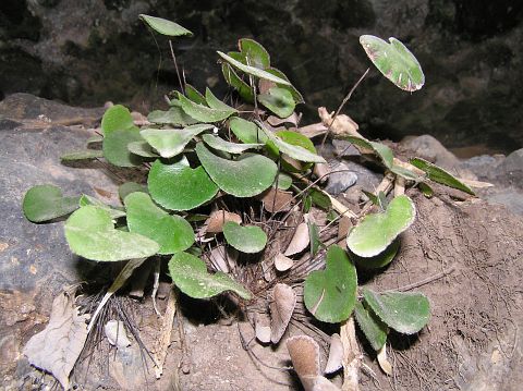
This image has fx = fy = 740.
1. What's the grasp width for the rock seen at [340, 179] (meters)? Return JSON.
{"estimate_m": 0.018}
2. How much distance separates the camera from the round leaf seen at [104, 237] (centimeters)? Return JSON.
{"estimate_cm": 29.3}
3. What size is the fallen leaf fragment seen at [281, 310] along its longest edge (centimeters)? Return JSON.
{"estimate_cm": 2.6}
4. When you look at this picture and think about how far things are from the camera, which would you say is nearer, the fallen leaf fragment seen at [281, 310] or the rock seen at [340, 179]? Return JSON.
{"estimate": "fallen leaf fragment"}
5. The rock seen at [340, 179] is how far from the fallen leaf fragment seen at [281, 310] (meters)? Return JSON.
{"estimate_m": 0.102}
